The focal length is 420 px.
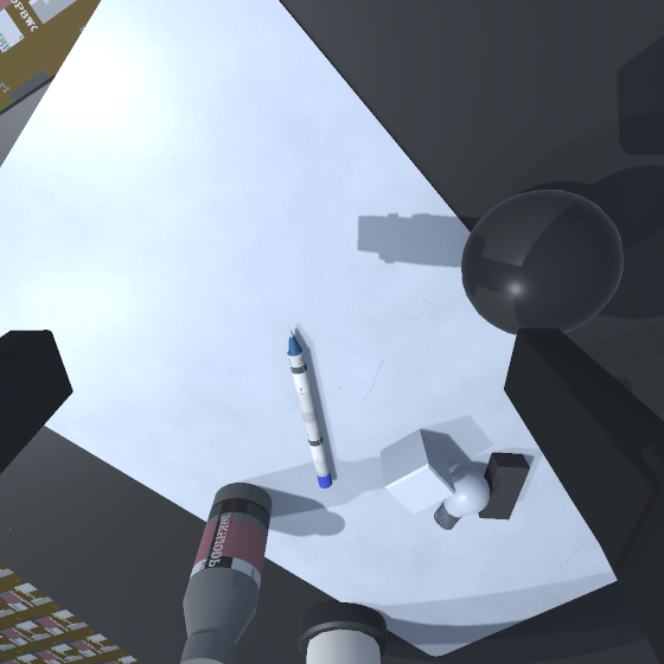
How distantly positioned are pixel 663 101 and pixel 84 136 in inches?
11.34

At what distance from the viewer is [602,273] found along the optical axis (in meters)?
0.176

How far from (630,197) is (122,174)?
10.72 inches

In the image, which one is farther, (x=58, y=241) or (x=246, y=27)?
(x=58, y=241)

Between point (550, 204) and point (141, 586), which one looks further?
point (141, 586)

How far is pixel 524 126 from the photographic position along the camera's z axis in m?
0.213

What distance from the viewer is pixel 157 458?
1.059ft

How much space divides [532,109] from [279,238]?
145mm

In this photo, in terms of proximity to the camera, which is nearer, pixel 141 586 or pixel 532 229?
pixel 532 229

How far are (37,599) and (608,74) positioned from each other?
2592 mm

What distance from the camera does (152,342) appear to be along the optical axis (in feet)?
0.896

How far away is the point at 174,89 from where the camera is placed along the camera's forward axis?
0.670 ft

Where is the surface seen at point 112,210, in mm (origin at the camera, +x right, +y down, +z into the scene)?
(-121, -67, 232)

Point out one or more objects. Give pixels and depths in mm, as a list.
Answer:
- pen (308, 410): 286 mm
- bulb (464, 499): 300 mm
- bottle (227, 574): 271 mm
- ball (542, 262): 176 mm
- cube (416, 472): 279 mm
- block (504, 484): 313 mm

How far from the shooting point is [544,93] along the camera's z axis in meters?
0.206

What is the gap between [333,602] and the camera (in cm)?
41.6

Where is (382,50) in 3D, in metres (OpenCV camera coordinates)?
(0.024, -0.132, 0.198)

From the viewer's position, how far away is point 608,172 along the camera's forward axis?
8.78 inches
